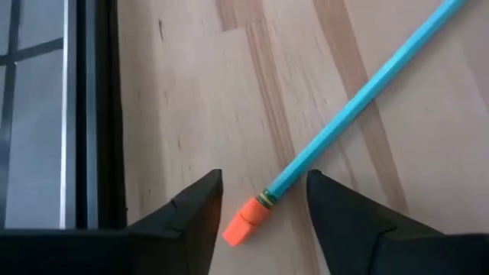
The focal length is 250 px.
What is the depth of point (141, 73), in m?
0.149
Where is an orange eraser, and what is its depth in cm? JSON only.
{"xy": [252, 214], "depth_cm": 11.3}
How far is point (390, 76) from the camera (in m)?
0.114
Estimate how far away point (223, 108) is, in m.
0.133
